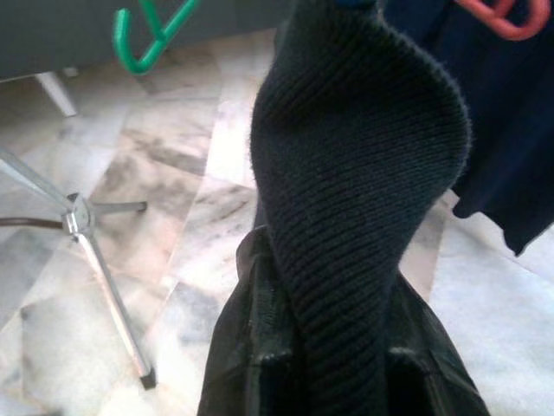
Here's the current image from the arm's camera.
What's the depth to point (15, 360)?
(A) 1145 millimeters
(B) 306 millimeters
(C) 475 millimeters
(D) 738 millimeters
D
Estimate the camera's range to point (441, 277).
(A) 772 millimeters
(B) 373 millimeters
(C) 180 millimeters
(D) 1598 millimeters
A
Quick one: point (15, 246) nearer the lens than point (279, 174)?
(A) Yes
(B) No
B
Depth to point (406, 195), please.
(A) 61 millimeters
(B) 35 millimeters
A
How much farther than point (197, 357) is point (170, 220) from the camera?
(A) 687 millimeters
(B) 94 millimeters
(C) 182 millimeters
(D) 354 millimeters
C
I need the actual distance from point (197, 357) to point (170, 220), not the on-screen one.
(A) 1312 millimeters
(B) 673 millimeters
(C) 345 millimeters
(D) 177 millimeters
C
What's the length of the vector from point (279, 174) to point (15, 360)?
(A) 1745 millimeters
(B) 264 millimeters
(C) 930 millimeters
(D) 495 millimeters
C
